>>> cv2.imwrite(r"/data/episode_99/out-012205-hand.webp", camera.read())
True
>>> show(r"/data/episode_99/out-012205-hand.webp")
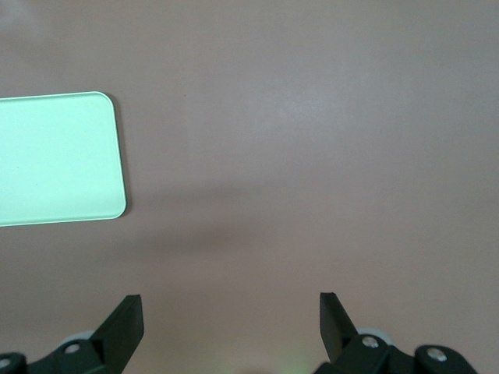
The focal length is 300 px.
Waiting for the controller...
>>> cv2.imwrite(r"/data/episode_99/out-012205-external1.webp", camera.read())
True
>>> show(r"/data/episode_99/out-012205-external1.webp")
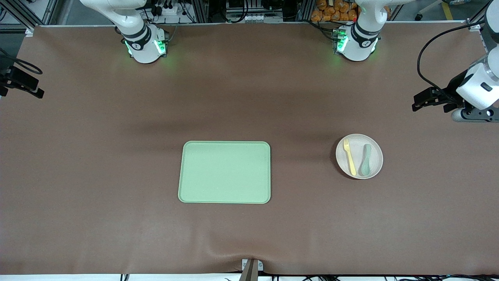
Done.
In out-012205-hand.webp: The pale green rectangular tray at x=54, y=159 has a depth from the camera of 63.3 centimetres.
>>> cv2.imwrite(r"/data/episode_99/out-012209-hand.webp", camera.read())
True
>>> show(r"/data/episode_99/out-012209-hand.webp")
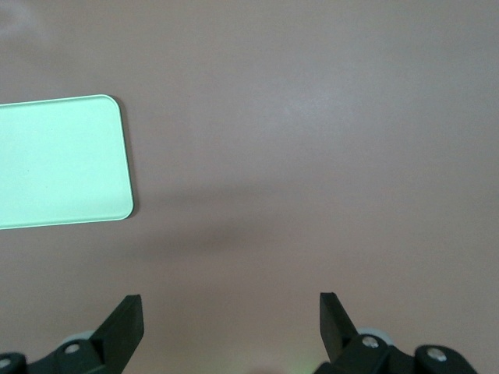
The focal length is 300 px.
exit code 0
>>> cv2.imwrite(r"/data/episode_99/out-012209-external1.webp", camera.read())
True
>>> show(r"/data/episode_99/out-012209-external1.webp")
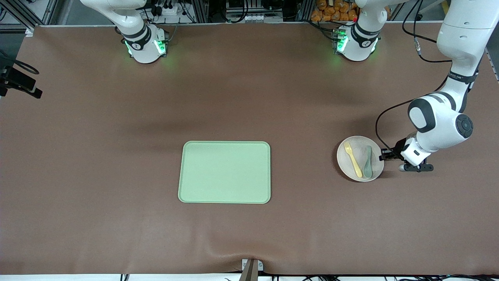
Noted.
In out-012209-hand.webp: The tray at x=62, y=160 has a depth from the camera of 64.4 centimetres.
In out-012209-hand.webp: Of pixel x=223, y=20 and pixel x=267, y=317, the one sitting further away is pixel x=267, y=317.
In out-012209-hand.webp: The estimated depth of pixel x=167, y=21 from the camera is 59.7 centimetres.
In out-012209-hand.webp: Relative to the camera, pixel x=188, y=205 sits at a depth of 65.5 centimetres.
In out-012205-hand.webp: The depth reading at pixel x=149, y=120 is 62.4 centimetres.
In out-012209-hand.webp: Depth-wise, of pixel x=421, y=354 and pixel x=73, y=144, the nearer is pixel x=421, y=354.
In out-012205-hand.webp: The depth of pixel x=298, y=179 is 64.1 centimetres.
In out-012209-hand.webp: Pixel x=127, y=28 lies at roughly 60.1 centimetres from the camera.
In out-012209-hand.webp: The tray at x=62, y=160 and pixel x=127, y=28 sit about 30.8 centimetres from each other.
